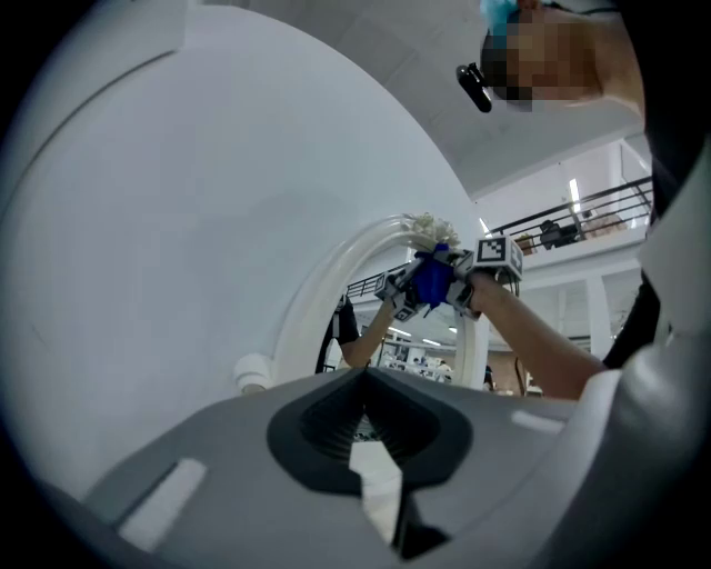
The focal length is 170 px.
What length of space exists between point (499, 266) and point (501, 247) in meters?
0.04

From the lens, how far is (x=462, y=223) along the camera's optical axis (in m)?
0.63

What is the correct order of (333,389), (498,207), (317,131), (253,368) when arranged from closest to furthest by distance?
1. (333,389)
2. (253,368)
3. (317,131)
4. (498,207)

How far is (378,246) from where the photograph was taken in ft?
0.95

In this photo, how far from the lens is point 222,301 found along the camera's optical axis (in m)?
0.18

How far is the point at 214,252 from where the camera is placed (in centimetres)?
18.4

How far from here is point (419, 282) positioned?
417 millimetres

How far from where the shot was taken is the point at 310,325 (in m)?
0.20

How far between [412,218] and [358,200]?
0.12 metres

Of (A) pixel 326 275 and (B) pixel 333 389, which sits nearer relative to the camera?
(B) pixel 333 389

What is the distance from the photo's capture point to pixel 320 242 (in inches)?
10.70

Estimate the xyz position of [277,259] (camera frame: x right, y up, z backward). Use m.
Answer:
(-0.121, 0.037, -0.231)

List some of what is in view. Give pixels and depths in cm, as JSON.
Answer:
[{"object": "cloth", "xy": [431, 279], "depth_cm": 39.1}]

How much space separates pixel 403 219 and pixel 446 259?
13.2 cm

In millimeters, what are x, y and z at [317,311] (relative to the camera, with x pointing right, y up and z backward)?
(-55, -36, -213)

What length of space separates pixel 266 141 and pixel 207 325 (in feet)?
1.10

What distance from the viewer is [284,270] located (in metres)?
0.23
